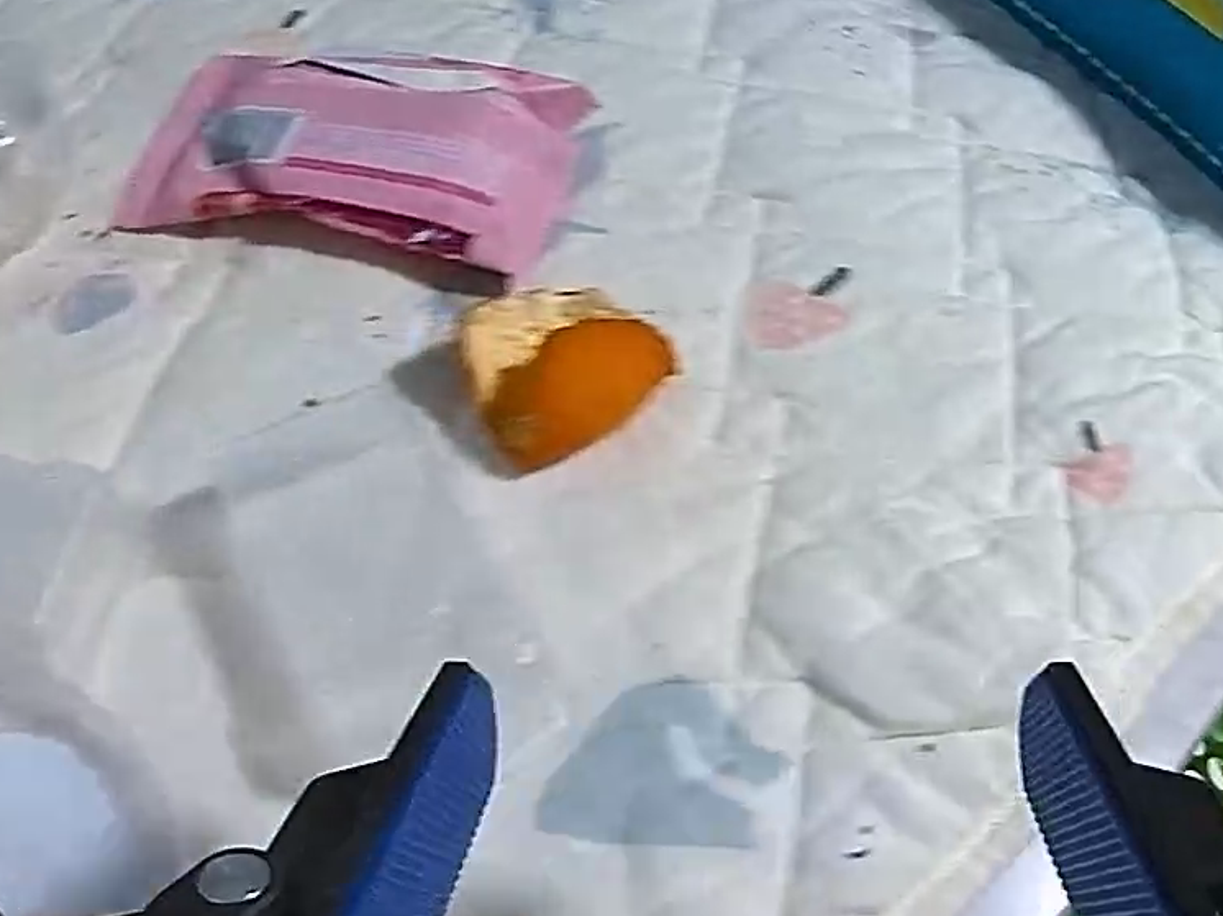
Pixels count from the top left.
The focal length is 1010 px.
If columns are counted from the image's left edge, is the orange peel's column number minus the crumpled pink wrapper's negative or positive?
=> positive
In this photo, which edge of the orange peel faces toward the crumpled pink wrapper: left or right?
=> left
Tearing strips off a print of this image starting at its bottom, which of the crumpled pink wrapper or the orange peel is torn away first?
=> the orange peel
